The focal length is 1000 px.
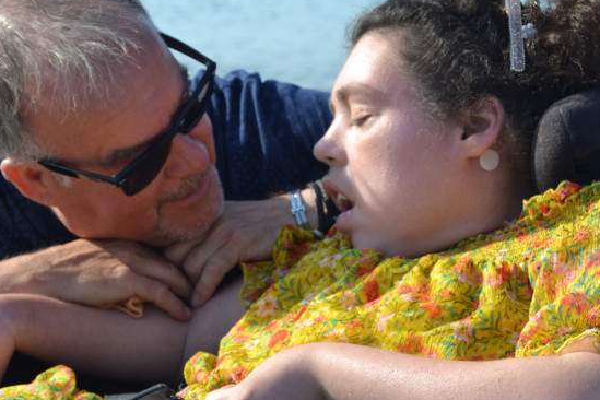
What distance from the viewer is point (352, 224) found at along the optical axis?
222 cm

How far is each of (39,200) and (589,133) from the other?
5.02ft

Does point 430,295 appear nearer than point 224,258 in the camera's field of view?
Yes

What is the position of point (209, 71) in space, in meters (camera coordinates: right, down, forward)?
(-0.25, -0.36, 2.75)

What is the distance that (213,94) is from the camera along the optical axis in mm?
3253

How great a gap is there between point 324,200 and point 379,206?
0.58m

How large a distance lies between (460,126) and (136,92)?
0.89m

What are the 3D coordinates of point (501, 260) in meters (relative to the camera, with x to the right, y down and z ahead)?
(0.37, 0.11, 1.88)

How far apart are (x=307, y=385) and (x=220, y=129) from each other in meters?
1.42

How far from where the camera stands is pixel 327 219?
2688 millimetres

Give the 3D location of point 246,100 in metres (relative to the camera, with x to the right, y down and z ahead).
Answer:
(-0.17, -0.32, 3.20)

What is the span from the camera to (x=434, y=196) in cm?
209

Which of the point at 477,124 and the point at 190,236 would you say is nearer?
the point at 477,124

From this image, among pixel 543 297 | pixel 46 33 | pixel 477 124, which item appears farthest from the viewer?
pixel 46 33

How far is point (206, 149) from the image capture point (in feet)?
8.88

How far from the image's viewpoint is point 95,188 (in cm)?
262

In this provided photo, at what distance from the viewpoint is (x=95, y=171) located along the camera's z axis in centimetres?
257

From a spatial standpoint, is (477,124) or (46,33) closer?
(477,124)

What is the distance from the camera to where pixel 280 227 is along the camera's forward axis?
264 cm

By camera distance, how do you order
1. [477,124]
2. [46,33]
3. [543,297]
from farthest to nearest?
[46,33], [477,124], [543,297]

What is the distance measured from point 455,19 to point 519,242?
519 mm

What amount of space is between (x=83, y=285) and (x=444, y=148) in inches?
42.1

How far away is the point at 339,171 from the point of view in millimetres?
2227
